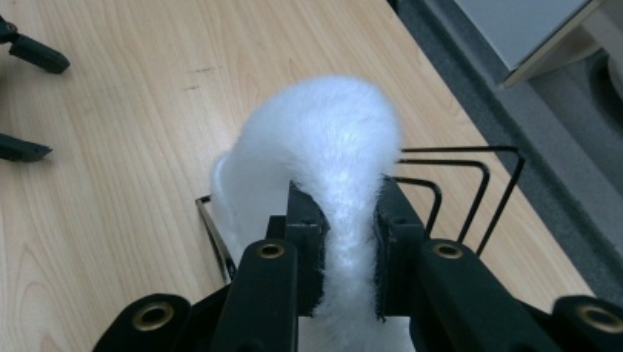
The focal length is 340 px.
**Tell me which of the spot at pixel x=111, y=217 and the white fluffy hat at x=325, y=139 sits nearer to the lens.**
Checking the spot at pixel x=111, y=217 against the white fluffy hat at x=325, y=139, the one with less depth is the white fluffy hat at x=325, y=139.

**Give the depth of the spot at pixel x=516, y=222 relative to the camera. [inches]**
The spot at pixel x=516, y=222 sits 14.3 inches from the camera.

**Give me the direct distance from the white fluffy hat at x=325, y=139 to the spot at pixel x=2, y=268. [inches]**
The vector from the white fluffy hat at x=325, y=139 to the spot at pixel x=2, y=268 has a length of 11.6 inches.

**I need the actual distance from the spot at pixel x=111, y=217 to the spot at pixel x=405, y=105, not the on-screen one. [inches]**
Going straight from the spot at pixel x=111, y=217 to the spot at pixel x=405, y=105 covers 12.9 inches.

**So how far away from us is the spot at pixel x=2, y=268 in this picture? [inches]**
The depth at the spot at pixel x=2, y=268 is 10.1 inches.

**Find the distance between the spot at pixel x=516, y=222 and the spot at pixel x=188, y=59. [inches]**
The real-world distance between the spot at pixel x=516, y=222 and the spot at pixel x=188, y=59 is approximately 15.8 inches.

